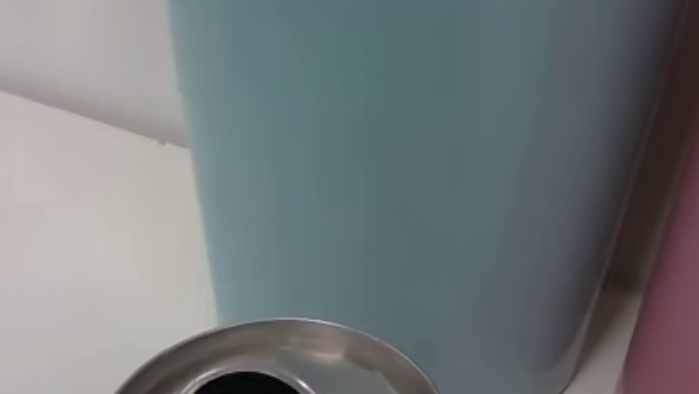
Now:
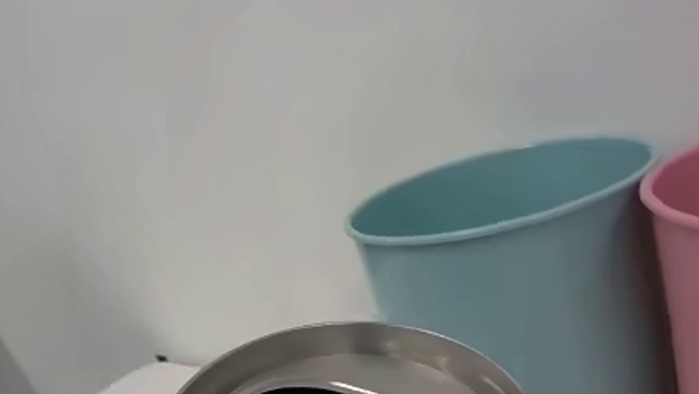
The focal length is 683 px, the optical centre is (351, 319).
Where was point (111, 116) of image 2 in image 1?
out of view
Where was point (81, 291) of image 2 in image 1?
out of view
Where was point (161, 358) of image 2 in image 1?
out of view
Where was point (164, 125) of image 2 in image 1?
out of view
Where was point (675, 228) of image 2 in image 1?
out of view
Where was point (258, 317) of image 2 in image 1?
out of view
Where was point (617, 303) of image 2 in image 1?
out of view
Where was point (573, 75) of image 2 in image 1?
out of view
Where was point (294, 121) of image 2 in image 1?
out of view
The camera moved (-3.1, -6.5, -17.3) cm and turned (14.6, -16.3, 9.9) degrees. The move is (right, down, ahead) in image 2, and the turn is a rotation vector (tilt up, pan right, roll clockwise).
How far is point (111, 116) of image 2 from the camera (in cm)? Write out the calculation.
Match in image 1: out of view, so can't triangulate
Estimated depth ≈ 69.6 cm
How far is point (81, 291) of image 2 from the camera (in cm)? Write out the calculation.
Match in image 1: out of view, so can't triangulate
Estimated depth ≈ 94.4 cm
